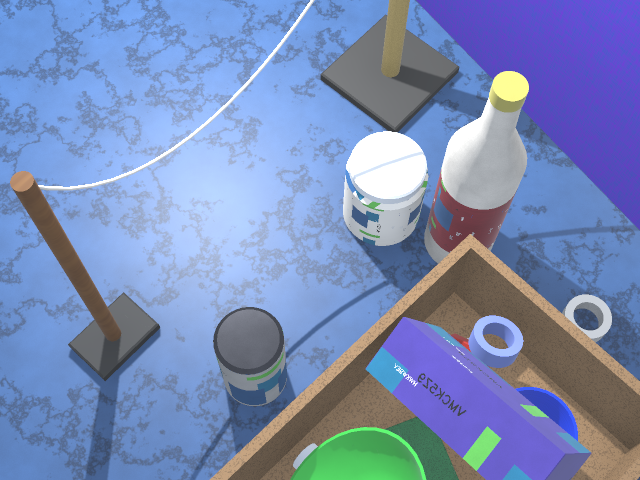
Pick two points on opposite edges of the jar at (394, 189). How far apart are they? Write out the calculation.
Actual size ~ 8.2 cm
Edge pixels: (344, 186), (424, 191)
Size in pixels = sqrt((424 - 344)**2 + (191 - 186)**2) = 80 px
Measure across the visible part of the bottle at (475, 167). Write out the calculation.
Actual size ~ 7.2 cm
Edge pixels: (444, 159), (520, 179)
Size in pixels = sqrt((520 - 444)**2 + (179 - 159)**2) = 79 px
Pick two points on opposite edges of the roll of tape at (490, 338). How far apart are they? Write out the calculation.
Actual size ~ 4.7 cm
Edge pixels: (473, 330), (518, 352)
Size in pixels = sqrt((518 - 473)**2 + (352 - 330)**2) = 50 px
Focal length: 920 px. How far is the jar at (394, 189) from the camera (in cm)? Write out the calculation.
Distance = focal length * actual size / size in pixels = 920 * 8.2 / 80 = 94.3 cm
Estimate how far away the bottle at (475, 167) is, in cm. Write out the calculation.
Distance = focal length * actual size / size in pixels = 920 * 7.2 / 79 = 83.8 cm
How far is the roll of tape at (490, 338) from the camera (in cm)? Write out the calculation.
Distance = focal length * actual size / size in pixels = 920 * 4.7 / 50 = 86.5 cm
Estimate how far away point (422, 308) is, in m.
0.93
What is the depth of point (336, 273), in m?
1.01
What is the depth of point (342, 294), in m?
1.00
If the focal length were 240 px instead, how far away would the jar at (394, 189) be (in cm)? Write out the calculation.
Distance = focal length * actual size / size in pixels = 240 * 8.2 / 80 = 24.6 cm
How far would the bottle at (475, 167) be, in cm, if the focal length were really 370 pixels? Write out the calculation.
Distance = focal length * actual size / size in pixels = 370 * 7.2 / 79 = 33.7 cm
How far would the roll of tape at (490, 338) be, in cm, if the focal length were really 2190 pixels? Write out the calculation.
Distance = focal length * actual size / size in pixels = 2190 * 4.7 / 50 = 205.9 cm
